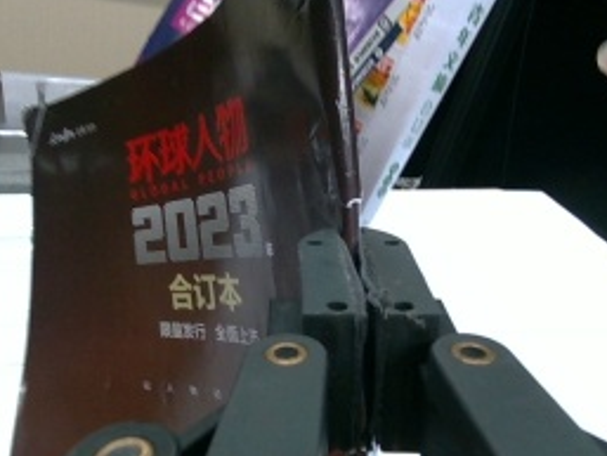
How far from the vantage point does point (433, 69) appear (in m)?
0.248

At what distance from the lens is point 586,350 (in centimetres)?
44.0

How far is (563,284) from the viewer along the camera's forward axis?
1.709 ft

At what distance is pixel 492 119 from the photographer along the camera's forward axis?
5.045 ft

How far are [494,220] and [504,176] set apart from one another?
1.010 meters

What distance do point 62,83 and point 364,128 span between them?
22.1cm

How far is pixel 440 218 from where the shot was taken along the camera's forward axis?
580mm

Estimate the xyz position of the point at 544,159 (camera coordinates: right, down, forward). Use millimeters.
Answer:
(673, -191, 1421)

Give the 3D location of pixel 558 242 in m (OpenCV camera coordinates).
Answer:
(0.301, 0.017, 0.599)

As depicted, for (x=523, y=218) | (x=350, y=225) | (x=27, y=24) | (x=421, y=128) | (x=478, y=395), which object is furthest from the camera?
(x=27, y=24)

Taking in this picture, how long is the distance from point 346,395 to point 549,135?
150.6 centimetres

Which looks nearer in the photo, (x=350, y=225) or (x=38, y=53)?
(x=350, y=225)

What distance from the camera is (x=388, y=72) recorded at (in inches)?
10.41

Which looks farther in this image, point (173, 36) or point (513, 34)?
point (513, 34)

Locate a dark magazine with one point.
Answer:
[164, 258]

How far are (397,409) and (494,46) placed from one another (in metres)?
1.547

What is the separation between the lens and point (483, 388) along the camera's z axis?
2.43 inches

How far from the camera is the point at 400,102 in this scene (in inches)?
10.21
